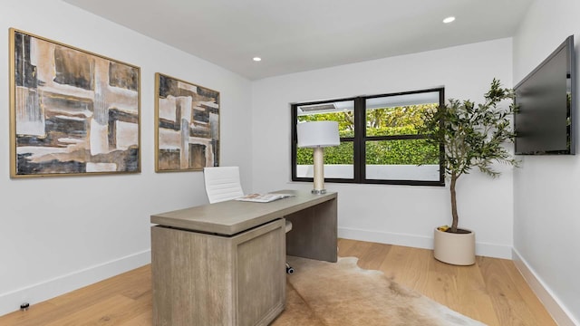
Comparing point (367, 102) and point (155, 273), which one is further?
point (367, 102)

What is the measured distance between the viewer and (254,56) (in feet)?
11.4

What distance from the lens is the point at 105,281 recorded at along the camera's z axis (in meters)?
2.48

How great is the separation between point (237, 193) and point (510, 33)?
10.5ft

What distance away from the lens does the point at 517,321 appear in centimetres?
183

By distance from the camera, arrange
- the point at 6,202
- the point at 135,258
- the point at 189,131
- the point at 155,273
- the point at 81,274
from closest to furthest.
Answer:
the point at 155,273 → the point at 6,202 → the point at 81,274 → the point at 135,258 → the point at 189,131

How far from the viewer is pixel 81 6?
2316 mm

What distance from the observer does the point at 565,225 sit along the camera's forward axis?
1.73 meters

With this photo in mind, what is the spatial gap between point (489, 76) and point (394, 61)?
40.0 inches

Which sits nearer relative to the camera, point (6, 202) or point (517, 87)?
point (6, 202)

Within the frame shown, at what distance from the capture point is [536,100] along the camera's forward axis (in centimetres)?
210

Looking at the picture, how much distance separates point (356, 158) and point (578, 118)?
2.41m

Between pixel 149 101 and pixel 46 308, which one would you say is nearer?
pixel 46 308

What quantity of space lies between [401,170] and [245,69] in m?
2.50

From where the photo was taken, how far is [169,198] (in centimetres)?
314

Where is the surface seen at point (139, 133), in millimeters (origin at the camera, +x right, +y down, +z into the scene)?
(-1485, -290, 2797)

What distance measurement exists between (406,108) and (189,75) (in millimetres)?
2703

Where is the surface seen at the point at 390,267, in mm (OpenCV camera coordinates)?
(970, 1014, 2752)

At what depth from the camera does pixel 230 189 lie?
297 cm

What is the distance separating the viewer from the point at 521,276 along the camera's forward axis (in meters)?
2.52

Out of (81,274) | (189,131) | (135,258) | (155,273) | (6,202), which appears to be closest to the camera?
(155,273)

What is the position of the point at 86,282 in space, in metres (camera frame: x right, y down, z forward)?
(-1.70, 1.00, 2.37)

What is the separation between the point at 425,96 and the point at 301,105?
5.58 feet
